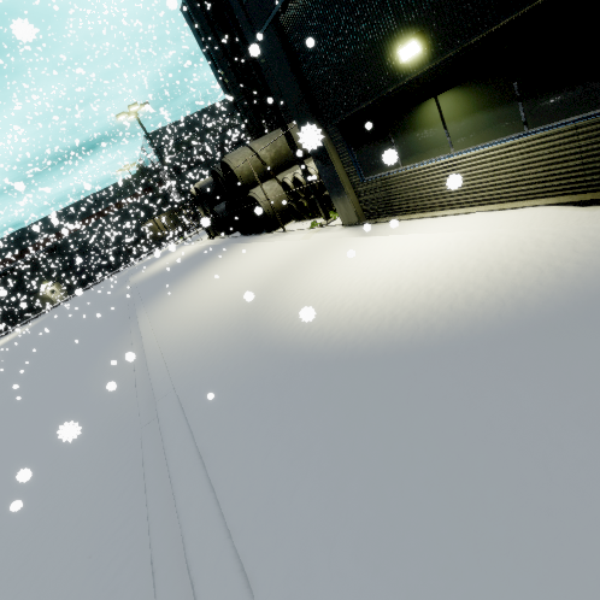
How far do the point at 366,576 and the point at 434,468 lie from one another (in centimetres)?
81

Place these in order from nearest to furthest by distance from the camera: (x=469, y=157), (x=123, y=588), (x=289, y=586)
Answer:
(x=289, y=586)
(x=123, y=588)
(x=469, y=157)

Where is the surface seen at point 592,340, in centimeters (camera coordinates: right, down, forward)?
(227, 32, 284)

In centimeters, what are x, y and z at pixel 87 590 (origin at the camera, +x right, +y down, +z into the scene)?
(-197, 271, 356)

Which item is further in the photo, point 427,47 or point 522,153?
point 427,47

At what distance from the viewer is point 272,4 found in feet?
71.7

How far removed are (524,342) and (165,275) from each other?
20742 mm

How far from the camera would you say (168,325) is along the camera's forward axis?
1045cm

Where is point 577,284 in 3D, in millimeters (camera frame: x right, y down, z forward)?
(2627, -135, 3499)

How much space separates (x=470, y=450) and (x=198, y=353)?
5.59 meters

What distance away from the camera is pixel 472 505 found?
2.19 metres

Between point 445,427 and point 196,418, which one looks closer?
point 445,427

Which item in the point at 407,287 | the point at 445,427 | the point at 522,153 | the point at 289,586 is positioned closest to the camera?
the point at 289,586

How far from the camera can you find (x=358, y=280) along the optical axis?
21.3 feet

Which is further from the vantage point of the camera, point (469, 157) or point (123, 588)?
point (469, 157)

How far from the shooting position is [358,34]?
24.4ft

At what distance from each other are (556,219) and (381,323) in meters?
3.07

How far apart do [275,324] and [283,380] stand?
1.97 m

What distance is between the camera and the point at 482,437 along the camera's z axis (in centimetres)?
257

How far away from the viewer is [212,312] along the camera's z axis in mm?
9399

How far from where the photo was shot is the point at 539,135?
558cm

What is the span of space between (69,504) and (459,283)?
19.2ft

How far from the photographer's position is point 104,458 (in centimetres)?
590
